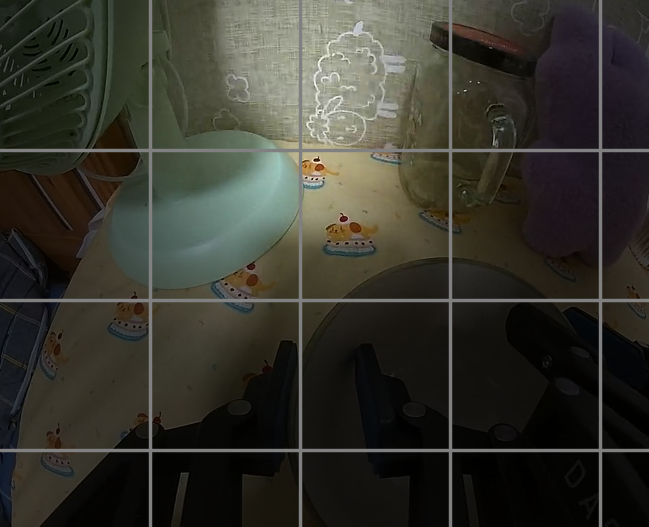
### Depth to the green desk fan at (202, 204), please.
208 mm

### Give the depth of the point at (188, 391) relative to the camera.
151 mm

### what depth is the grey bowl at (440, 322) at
124 mm

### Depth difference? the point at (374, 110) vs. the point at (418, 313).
131 mm

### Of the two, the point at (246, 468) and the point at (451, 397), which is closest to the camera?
The point at (246, 468)

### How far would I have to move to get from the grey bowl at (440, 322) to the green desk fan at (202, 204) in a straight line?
177 mm

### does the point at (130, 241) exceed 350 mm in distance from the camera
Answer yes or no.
No

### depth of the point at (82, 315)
173 mm

